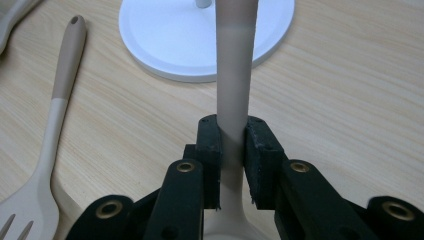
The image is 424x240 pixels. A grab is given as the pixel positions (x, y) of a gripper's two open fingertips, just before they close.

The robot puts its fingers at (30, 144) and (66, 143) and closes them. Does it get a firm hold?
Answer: No

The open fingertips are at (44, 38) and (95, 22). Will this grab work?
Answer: No

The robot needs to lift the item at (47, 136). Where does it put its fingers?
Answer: [[52, 75], [84, 74]]

